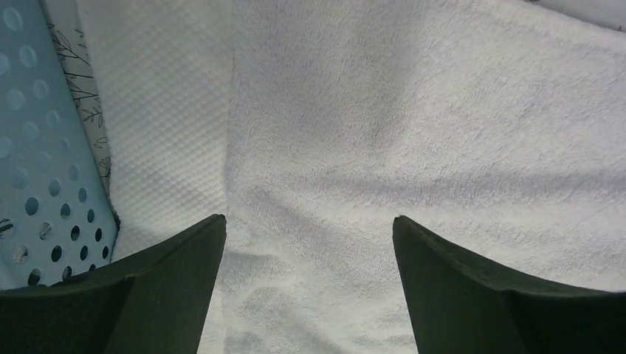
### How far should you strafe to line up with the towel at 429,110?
right by 6.8 cm

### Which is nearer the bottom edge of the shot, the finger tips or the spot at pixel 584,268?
the spot at pixel 584,268

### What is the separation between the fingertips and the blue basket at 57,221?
12.8 cm

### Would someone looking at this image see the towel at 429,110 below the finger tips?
no

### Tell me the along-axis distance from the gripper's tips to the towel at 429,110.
6.7 cm

